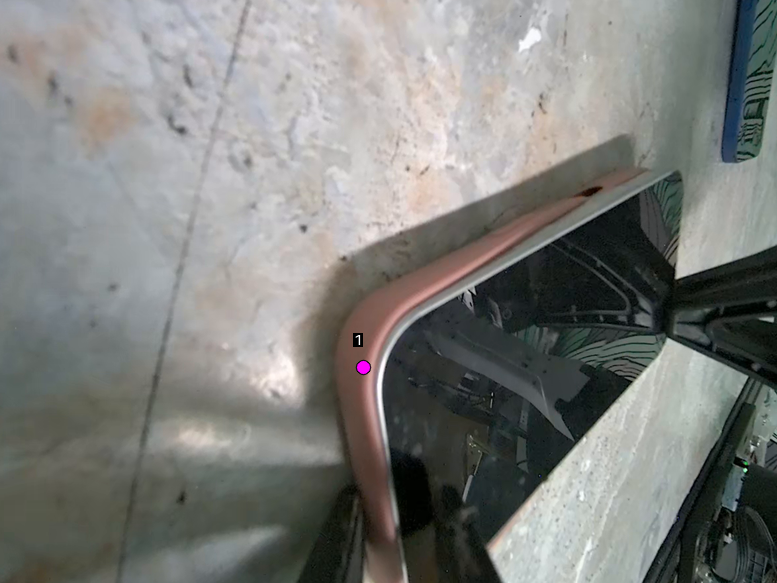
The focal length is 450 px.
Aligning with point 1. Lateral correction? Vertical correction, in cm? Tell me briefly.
Roughly 0.5 centimeters to the left and 3.5 centimeters up.
